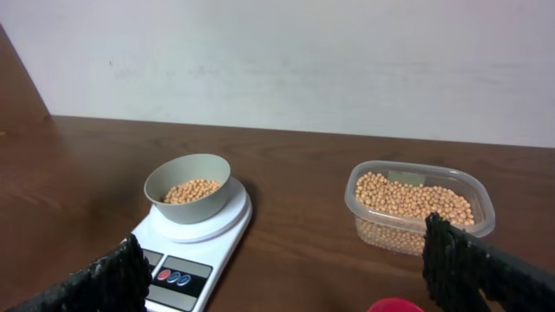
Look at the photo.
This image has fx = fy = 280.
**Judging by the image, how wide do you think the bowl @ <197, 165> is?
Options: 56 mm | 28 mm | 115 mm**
115 mm

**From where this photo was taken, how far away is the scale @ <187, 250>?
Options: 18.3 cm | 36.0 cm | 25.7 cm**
36.0 cm

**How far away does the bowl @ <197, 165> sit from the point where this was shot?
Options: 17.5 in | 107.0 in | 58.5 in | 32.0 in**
17.5 in

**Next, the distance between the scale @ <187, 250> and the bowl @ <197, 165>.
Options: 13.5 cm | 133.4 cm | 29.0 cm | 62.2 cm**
13.5 cm

